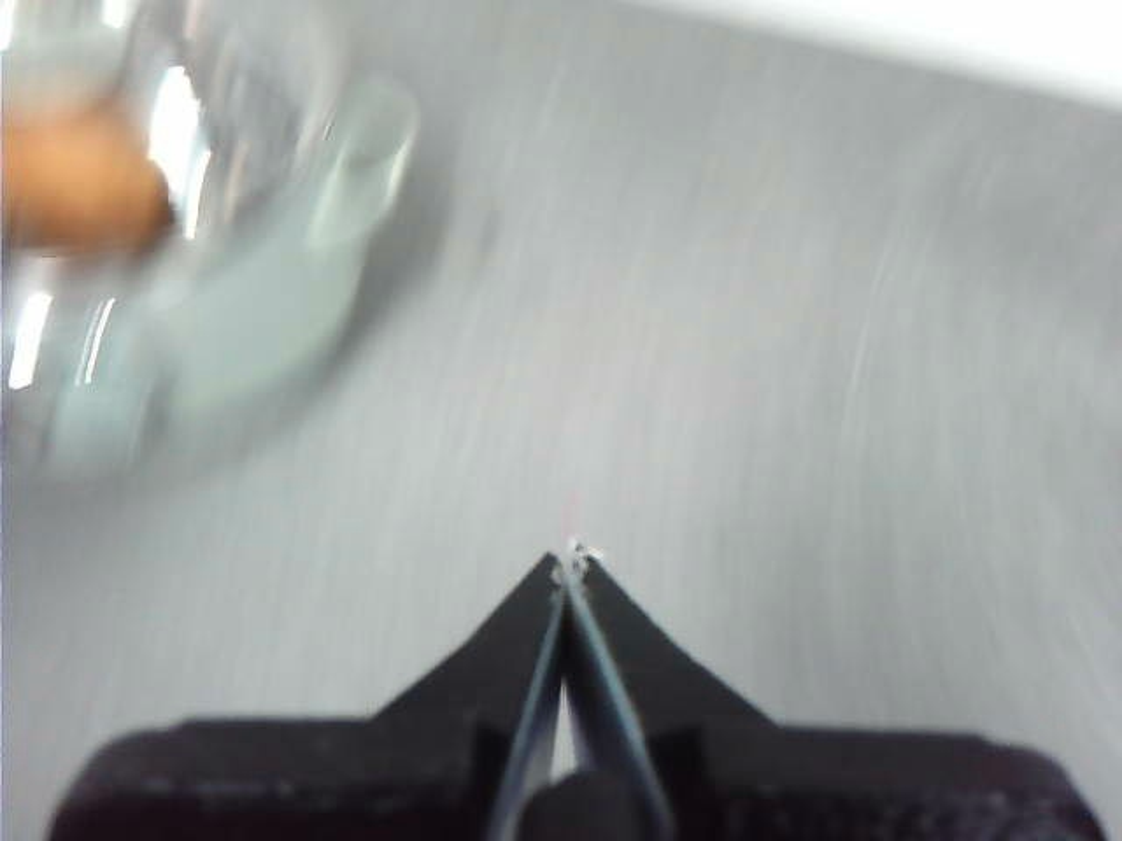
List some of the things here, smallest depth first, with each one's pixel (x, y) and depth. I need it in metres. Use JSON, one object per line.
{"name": "clear glass bowl", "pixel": [88, 326], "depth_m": 0.330}
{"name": "orange-brown round object", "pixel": [83, 183], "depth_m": 0.386}

